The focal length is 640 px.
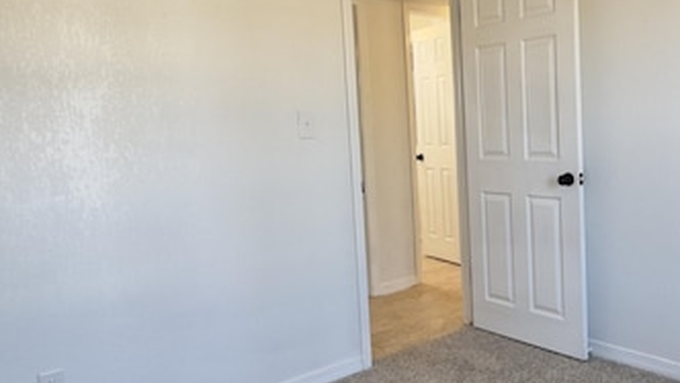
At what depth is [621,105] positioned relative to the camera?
2746 millimetres

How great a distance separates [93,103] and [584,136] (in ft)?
6.95

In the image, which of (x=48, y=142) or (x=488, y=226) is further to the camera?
(x=488, y=226)

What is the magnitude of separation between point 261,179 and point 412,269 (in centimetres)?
219

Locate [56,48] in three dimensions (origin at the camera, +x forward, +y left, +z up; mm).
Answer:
(2424, 983, 512)

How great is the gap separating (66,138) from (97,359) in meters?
0.82

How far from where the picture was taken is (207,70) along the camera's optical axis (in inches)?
107

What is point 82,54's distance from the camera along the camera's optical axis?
2470 mm

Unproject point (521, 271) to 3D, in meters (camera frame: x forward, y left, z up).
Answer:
(3.24, -0.95, -0.42)

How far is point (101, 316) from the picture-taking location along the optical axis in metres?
2.56

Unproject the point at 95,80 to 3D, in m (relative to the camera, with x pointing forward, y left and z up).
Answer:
(2.50, 0.88, 0.41)

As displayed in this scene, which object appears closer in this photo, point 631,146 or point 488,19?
point 631,146

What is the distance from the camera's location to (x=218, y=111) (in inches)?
108

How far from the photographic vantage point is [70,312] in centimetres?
251

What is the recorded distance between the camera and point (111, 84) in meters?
2.52

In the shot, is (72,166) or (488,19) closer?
(72,166)

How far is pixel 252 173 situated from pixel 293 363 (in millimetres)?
898

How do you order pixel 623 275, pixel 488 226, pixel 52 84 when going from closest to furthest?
pixel 52 84 < pixel 623 275 < pixel 488 226

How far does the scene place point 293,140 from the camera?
2936 millimetres

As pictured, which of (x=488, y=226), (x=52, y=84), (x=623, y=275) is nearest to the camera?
(x=52, y=84)

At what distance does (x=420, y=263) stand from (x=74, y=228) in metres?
2.82

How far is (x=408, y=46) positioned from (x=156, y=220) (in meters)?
2.58

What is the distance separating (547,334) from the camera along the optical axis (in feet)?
10.3
